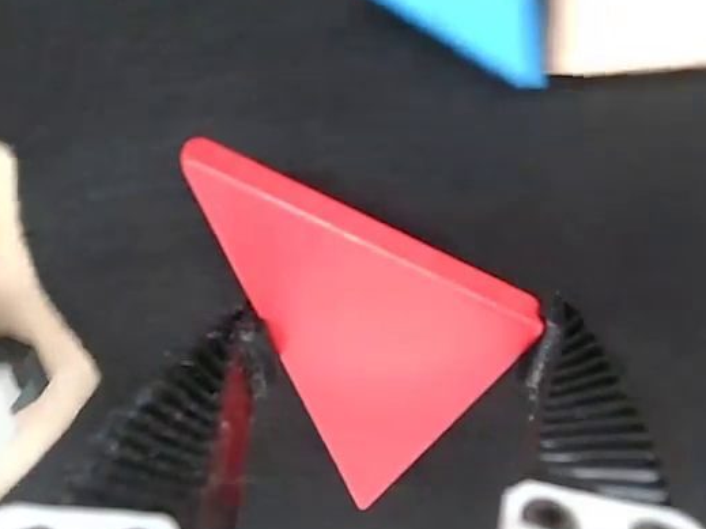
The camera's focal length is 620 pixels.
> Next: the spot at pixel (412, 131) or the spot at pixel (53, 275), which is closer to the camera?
The spot at pixel (412, 131)
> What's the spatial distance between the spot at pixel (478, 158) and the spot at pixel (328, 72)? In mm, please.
Approximately 34 mm
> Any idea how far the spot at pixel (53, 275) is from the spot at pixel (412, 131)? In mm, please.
Approximately 88 mm
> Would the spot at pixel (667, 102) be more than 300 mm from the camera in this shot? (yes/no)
No
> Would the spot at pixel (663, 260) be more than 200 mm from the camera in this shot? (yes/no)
No
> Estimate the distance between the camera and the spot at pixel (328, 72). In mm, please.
Approximately 114 mm
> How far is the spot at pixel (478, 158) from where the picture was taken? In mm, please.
Approximately 121 mm
